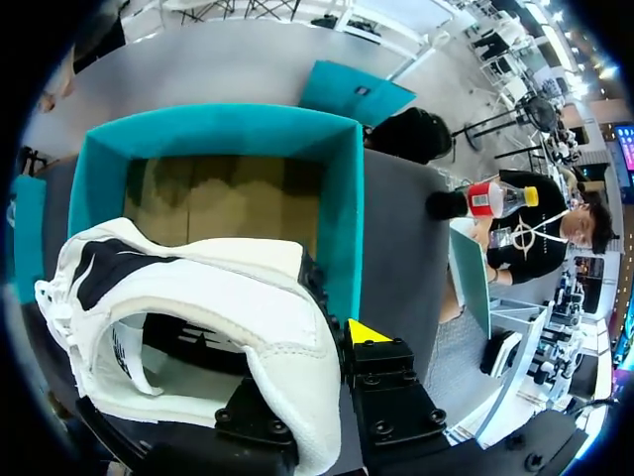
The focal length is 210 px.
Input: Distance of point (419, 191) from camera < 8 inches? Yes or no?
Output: No
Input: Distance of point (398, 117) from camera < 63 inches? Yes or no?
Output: Yes
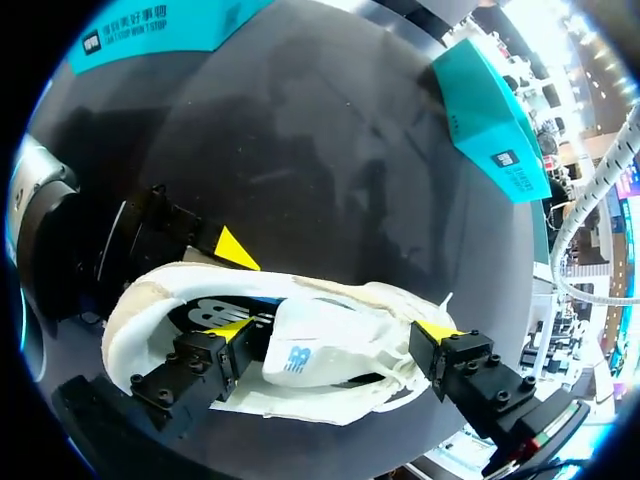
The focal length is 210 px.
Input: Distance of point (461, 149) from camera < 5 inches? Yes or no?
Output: No
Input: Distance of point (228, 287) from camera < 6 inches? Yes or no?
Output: Yes
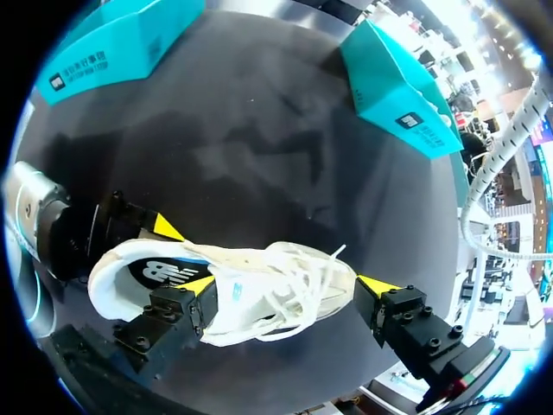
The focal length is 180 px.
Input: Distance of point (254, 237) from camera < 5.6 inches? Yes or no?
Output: No
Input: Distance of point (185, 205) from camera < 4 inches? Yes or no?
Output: No
